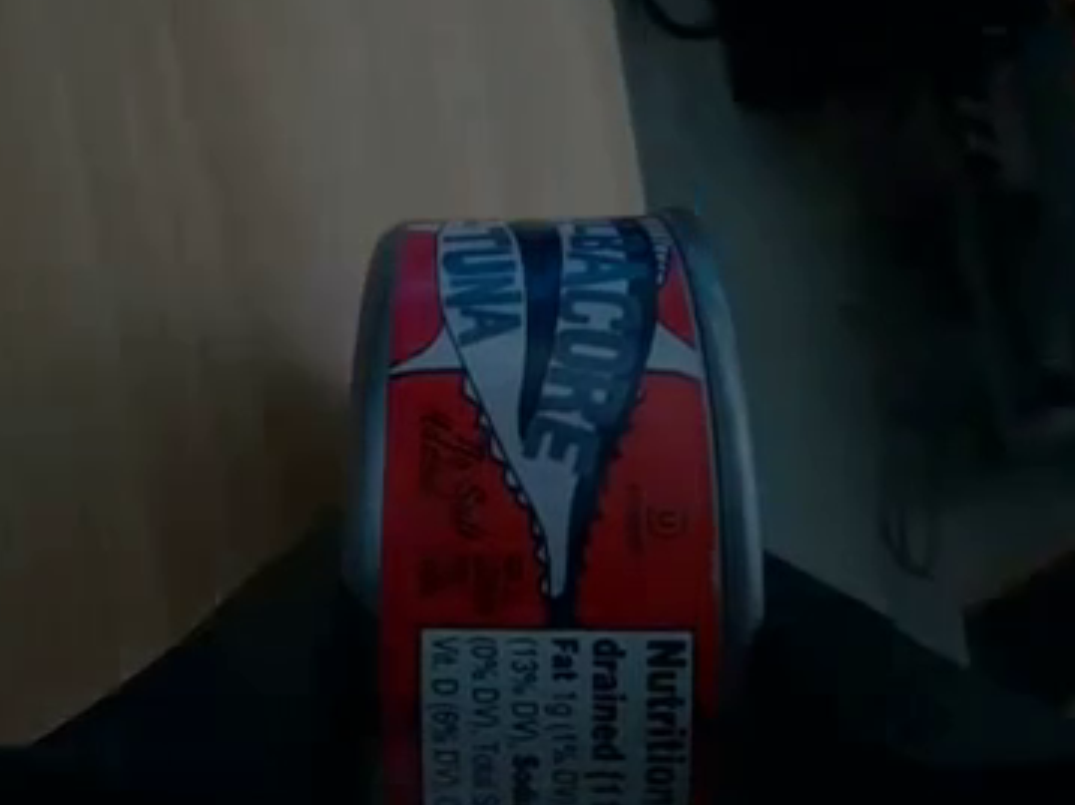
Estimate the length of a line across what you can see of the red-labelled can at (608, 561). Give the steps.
Physical size ~ 3.2 cm
Opposite edges: (345, 561), (762, 561)
Size in the image = 762 - 345 = 417 px
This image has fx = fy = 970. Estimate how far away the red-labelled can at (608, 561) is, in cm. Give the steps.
Depth = focal length * physical size / size in the image = 970 * 3.2 / 417 = 7.4 cm
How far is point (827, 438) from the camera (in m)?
1.950
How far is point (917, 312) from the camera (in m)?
2.105
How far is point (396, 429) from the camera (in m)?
0.079
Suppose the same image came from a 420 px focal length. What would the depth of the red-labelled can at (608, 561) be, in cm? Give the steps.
Depth = focal length * physical size / size in the image = 420 * 3.2 / 417 = 3.2 cm
